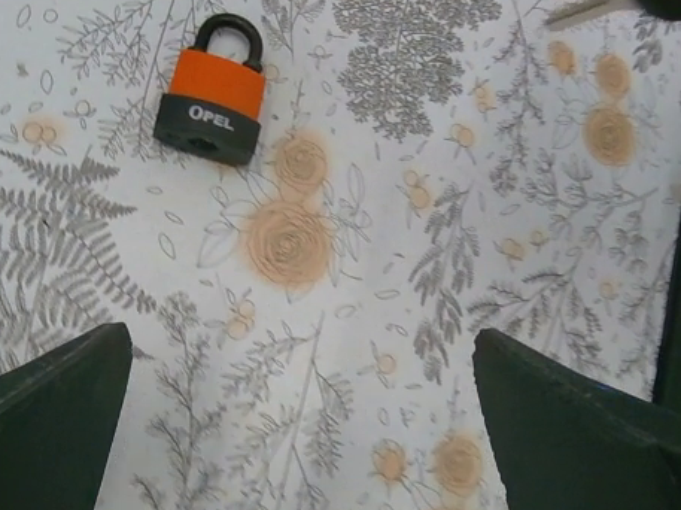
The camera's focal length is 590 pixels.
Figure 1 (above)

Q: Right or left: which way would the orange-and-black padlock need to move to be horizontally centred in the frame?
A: Right
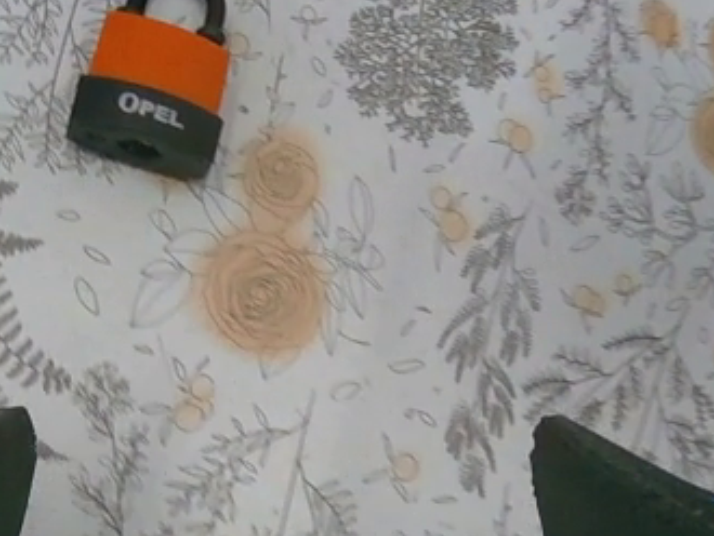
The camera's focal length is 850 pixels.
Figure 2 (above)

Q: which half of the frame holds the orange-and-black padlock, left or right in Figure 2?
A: Left
